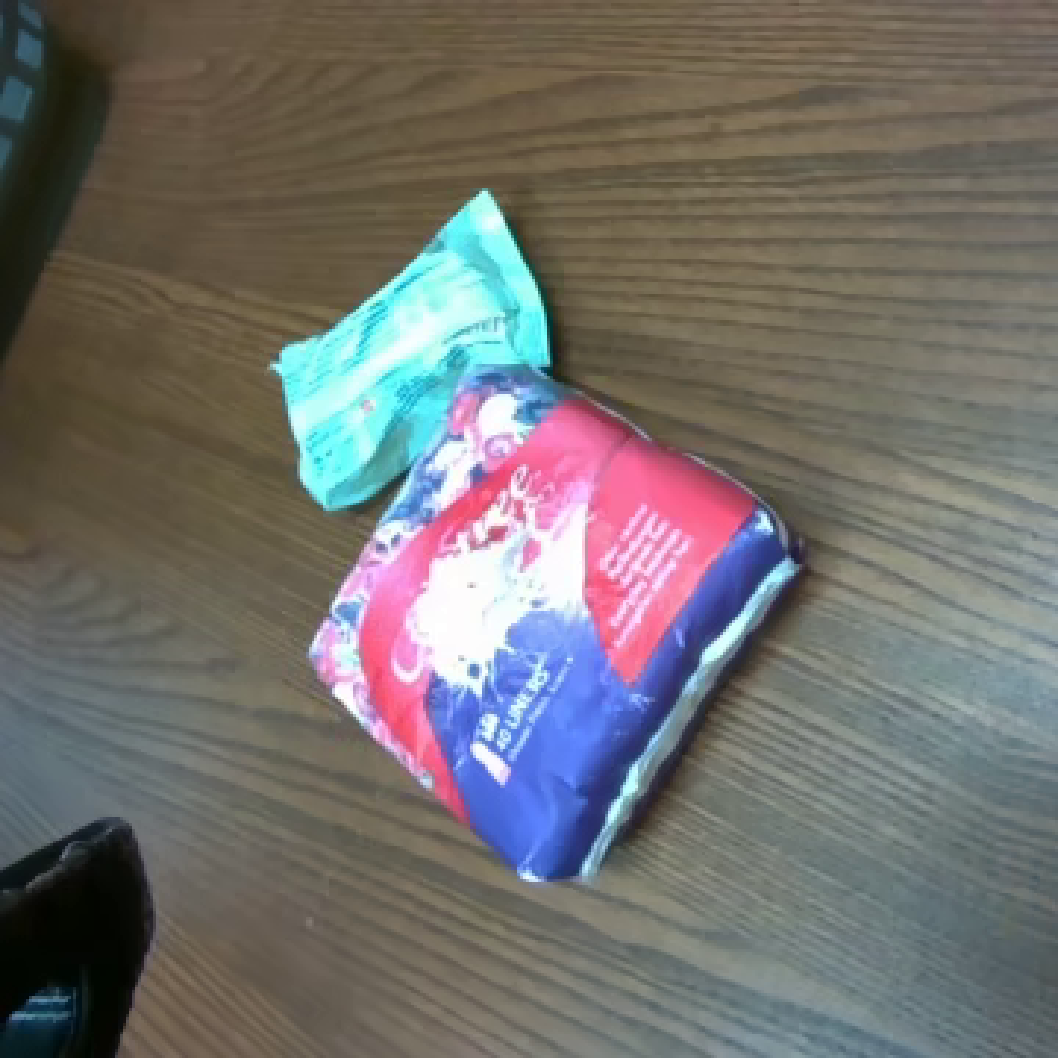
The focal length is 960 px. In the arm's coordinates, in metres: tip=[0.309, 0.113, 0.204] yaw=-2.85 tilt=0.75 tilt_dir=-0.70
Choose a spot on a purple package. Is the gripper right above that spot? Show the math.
Purple package: pixel (574, 571)
Spot straight below the gripper: (937, 759)
Offset right in the picture: about -0.091 m
Offset up in the picture: about 0.054 m
Picture right, in the arm's axes = (cos(yaw), sin(yaw)) = (cos(-2.85), sin(-2.85)) = (-0.958, -0.287)
Picture up, in the arm's axes = (-sin(yaw), cos(yaw)) = (0.287, -0.958)
Move = offset right * picture right + offset up * picture up = -0.091 * (-0.958, -0.287) + 0.054 * (0.287, -0.958) = (0.103, -0.026) m
New position = tip + move = (0.309, 0.113) + (0.103, -0.026) = (0.412, 0.087) m
Distance to move = sqrt(0.103^2 + (-0.026)^2) = 0.106 m
Lined up (within 0.02 m)? 0.106 >= 0.02, so no
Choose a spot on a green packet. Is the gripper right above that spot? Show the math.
Green packet: pixel (451, 321)
Spot straight below the gripper: (937, 759)
Offset right in the picture: about -0.162 m
Offset up in the picture: about 0.155 m
Picture right, in the arm's axes = (cos(yaw), sin(yaw)) = (cos(-2.85), sin(-2.85)) = (-0.958, -0.287)
Picture up, in the arm's axes = (-sin(yaw), cos(yaw)) = (0.287, -0.958)
Move = offset right * picture right + offset up * picture up = -0.162 * (-0.958, -0.287) + 0.155 * (0.287, -0.958) = (0.200, -0.102) m
New position = tip + move = (0.309, 0.113) + (0.200, -0.102) = (0.509, 0.011) m
Distance to move = sqrt(0.200^2 + (-0.102)^2) = 0.225 m
Lined up (within 0.02 m)? 0.225 >= 0.02, so no
